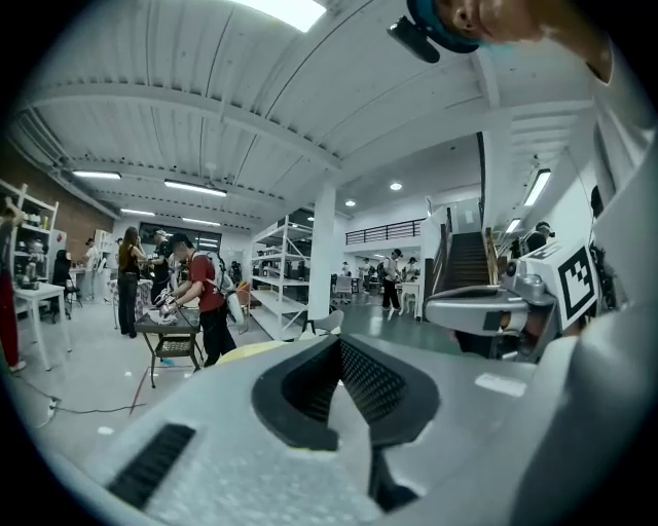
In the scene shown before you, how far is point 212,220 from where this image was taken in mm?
4105

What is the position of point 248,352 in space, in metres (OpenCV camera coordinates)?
(-0.467, 0.507, 0.736)

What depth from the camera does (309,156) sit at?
1744 millimetres

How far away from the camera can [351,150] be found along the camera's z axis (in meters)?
1.871

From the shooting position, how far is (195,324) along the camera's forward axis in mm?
1088

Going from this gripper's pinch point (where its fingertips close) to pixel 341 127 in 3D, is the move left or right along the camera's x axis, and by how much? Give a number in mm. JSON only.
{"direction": "right", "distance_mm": 106}

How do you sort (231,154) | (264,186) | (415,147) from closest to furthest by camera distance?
(415,147), (231,154), (264,186)

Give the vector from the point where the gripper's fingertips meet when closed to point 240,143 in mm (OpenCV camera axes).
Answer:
(-1286, -1711, 1552)

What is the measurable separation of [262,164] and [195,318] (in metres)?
2.382

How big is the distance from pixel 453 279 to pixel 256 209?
5550mm

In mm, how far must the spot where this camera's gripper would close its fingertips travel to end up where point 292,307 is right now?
2418

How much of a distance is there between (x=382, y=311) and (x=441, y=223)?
357.5 cm

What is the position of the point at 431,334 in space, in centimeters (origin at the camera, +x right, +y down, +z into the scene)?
(159.9, 116.8, 213.7)

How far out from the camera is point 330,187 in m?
2.315

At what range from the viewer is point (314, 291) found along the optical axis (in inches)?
88.30

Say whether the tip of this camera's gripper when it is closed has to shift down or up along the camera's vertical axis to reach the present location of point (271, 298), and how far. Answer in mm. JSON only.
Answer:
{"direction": "down", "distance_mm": 660}

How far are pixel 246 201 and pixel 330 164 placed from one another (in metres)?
2.747

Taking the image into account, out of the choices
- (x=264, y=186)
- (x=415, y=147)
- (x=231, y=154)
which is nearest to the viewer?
(x=415, y=147)

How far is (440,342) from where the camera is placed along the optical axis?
1.840 m

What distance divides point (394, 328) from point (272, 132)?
11.036 ft

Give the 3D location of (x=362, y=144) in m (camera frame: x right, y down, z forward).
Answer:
(0.399, -1.561, 1.750)

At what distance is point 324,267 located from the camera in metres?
2.258

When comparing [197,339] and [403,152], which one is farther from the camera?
[197,339]

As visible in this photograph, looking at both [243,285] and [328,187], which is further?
[243,285]

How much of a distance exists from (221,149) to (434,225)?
4809 millimetres

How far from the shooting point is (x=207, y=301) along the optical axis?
1.129m
